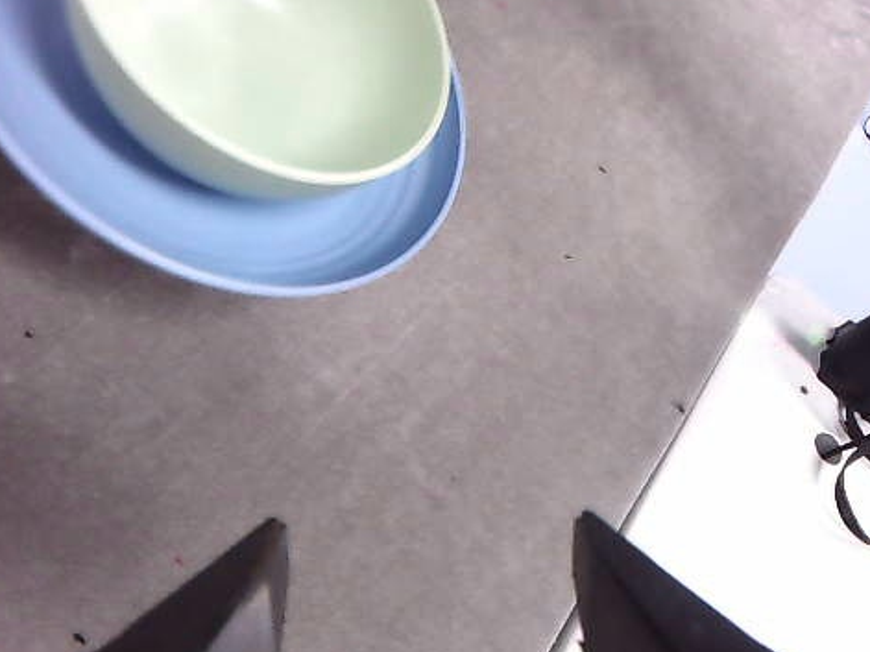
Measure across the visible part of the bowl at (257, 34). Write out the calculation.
Real size ≈ 15.3 cm
Edges: (76, 47), (447, 47)
Size in the image = 447 − 76 = 371 px
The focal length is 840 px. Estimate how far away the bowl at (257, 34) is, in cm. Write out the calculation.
Depth = focal length × real size / size in the image = 840 × 15.3 / 371 = 34.6 cm
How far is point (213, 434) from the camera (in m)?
0.35
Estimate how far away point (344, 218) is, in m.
0.38
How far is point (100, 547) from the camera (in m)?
0.32
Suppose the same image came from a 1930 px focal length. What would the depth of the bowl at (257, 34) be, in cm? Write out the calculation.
Depth = focal length × real size / size in the image = 1930 × 15.3 / 371 = 79.6 cm
